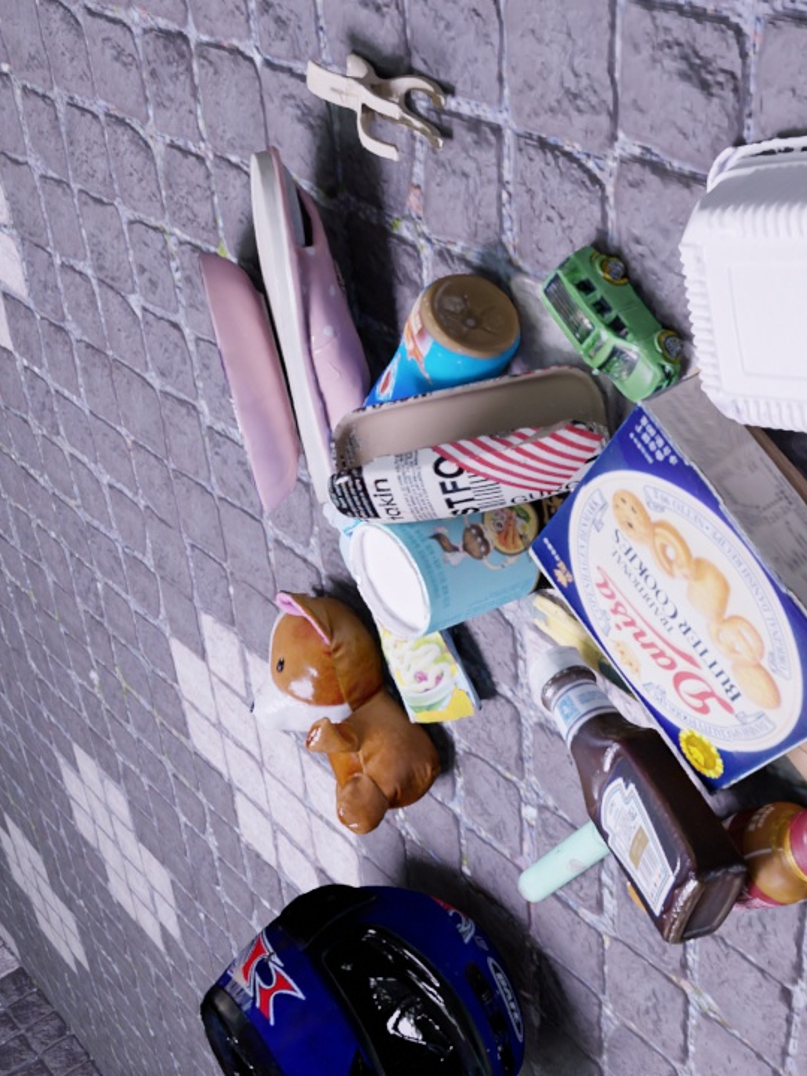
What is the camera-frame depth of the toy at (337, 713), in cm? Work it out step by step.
Opposite edges: (277, 593), (417, 801)
Physical size across the view ≈ 20.3 cm
Size in pixels = sqrt((417 - 277)^2 + (801 - 593)^2) = 251 px
Focal length ≈ 1370 px
Depth = focal length * physical size / size in pixels = 1370 * 20.3 / 251 = 110.8 cm
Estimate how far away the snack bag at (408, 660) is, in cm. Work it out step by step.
Opposite edges: (331, 504), (427, 724)
Physical size across the view ≈ 18.0 cm
Size in pixels = sqrt((427 - 331)^2 + (724 - 504)^2) = 240 px
Depth = focal length * physical size / size in pixels = 1370 * 18.0 / 240 = 102.8 cm
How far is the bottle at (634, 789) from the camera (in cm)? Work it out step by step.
Opposite edges: (539, 638), (539, 901)
Physical size across the view ≈ 15.7 cm
Size in pixels = 901 - 638 = 263 px
Depth = focal length * physical size / size in pixels = 1370 * 15.7 / 263 = 81.8 cm
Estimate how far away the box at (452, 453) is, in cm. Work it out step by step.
Opposite edges: (328, 480), (607, 423)
Physical size across the view ≈ 16.3 cm
Size in pixels = sqrt((607 - 328)^2 + (480 - 423)^2) = 285 px
Depth = focal length * physical size / size in pixels = 1370 * 16.3 / 285 = 78.4 cm
